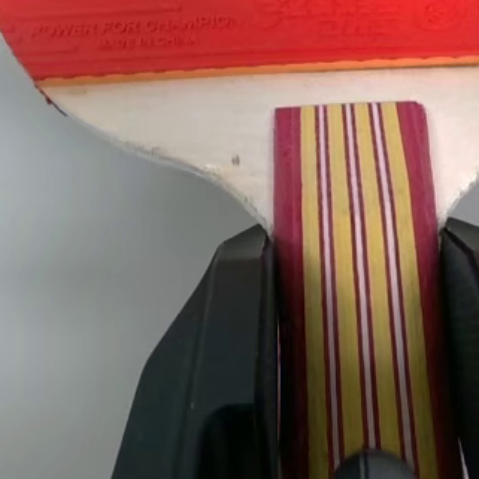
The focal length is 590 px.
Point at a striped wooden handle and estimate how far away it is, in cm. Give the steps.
Pixel: (355, 221)
Edge pixels: (282, 325), (441, 322)
Size in the image = sqrt((441 - 282)^2 + (325 - 322)^2) = 159 px
Actual size: about 2.1 cm
Distance = focal length * actual size / size in the image = 590 * 2.1 / 159 = 7.8 cm
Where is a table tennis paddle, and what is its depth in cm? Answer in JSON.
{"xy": [333, 23], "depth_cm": 10.0}
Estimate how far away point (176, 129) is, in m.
0.096
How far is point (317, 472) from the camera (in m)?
0.072
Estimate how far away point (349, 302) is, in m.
0.077
